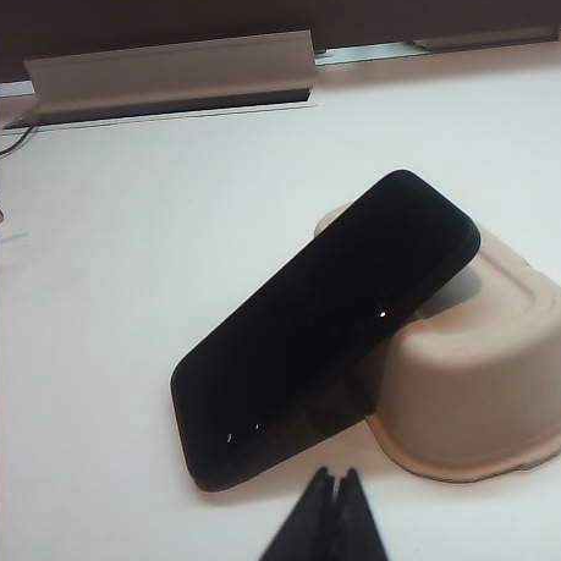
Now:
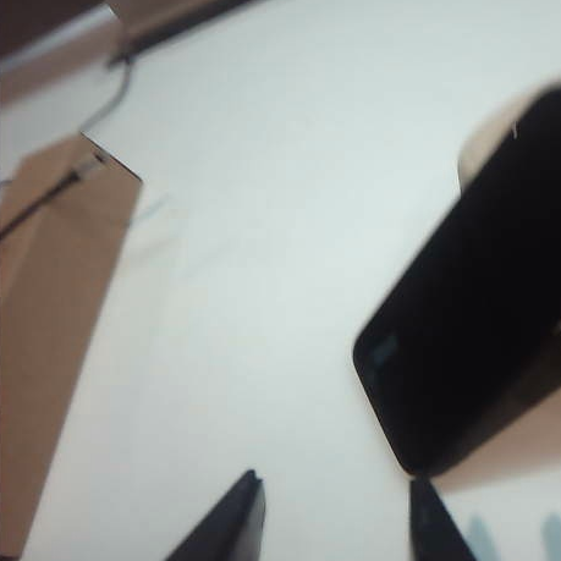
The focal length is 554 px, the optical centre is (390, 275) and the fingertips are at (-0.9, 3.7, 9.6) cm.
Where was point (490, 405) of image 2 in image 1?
[291, 403]
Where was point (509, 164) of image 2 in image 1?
[356, 215]
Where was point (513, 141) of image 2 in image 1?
[364, 199]
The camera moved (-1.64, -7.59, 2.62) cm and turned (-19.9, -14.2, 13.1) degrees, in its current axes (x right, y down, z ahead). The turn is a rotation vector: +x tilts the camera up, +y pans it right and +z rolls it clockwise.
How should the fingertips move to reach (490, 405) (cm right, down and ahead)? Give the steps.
Same point in image 1: (291, 403)
Lens distortion: small
Corrected for the turn = (291, 403) rotated by (19.9, 14.2, -13.1) degrees = (439, 211)
Disparity in y = 211 − 405 = -194 px
Pixels from centre = 211 − 275 = -64 px
Depth = (focal length × move down − pixels from centre × move ahead) ÷ disparity = (554 × (-7.59) − (-64) × 2.62) ÷ (-194) = (-4204.86 − (-167.68)) ÷ (-194) = -4037.18 ÷ (-194) = 20.8 cm
Right of the camera = (x − centre x) × depth ÷ focal length = (490 − 390) × 20.8 ÷ 554 = 3.8 cm
Down from the camera = (y − centre y) × depth ÷ focal length = (405 − 275) × 20.8 ÷ 554 = 4.9 cm
Offset = (right, down, depth) − fingertips = (3.8, 4.9, 20.8) − (-0.9, 3.7, 9.6) = (4.7, 1.2, 11.2) cm
Between the fingers? no
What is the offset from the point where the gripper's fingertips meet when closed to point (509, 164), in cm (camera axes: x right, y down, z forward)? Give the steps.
Same point in image 1: (356, 215)
Lens distortion: small
Corrected for the turn = (356, 215) rotated by (19.9, 14.2, -13.1) degrees = (460, -4)
Disparity in y = -4 − 164 = -168 px
Pixels from centre = -4 − 275 = -279 px
Depth = (focal length × move down − pixels from centre × move ahead) ÷ disparity = (554 × (-7.59) − (-279) × 2.62) ÷ (-168) = (-4204.86 − (-730.98)) ÷ (-168) = -3473.88 ÷ (-168) = 20.7 cm
Right of the camera = (x − centre x) × depth ÷ focal length = (509 − 390) × 20.7 ÷ 554 = 4.4 cm
Down from the camera = (y − centre y) × depth ÷ focal length = (164 − 275) × 20.7 ÷ 554 = -4.1 cm
Offset = (right, down, depth) − fingertips = (4.4, -4.1, 20.7) − (-0.9, 3.7, 9.6) = (5.3, -7.8, 11.1) cm
Between the fingers? no
